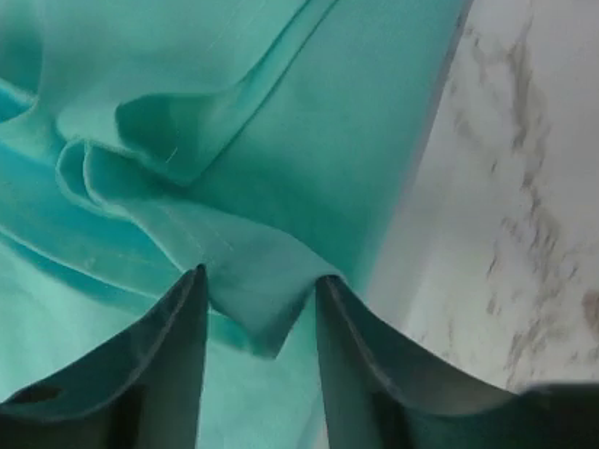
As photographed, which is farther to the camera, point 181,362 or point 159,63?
point 159,63

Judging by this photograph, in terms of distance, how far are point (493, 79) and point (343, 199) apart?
5.3 cm

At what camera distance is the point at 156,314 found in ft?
0.364

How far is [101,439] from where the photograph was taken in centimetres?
5.5

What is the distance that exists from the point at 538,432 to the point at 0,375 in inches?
10.78

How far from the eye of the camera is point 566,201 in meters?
0.151

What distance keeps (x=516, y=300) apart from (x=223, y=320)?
0.082m

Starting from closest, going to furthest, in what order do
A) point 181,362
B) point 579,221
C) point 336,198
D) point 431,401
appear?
1. point 431,401
2. point 181,362
3. point 579,221
4. point 336,198

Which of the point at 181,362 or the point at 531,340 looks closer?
the point at 181,362

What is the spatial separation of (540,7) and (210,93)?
94mm

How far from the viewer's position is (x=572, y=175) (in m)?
0.148

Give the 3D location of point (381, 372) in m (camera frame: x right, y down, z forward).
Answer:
(0.012, 0.022, 0.084)

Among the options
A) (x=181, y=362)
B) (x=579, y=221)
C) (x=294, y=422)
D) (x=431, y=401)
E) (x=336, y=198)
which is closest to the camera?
(x=431, y=401)

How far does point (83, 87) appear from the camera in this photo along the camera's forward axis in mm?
191

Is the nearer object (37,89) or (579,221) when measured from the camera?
(579,221)

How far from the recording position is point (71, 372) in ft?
0.273

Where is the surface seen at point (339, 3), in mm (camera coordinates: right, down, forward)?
(11, -61, 156)

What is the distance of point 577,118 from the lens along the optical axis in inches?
5.67

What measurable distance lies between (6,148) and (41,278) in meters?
0.051

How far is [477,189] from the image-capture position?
0.160 metres

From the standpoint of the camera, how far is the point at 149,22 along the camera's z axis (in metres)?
0.182

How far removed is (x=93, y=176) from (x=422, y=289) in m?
0.109

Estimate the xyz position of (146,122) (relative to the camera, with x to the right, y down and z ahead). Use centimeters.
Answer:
(-4.9, -3.3, 17.8)
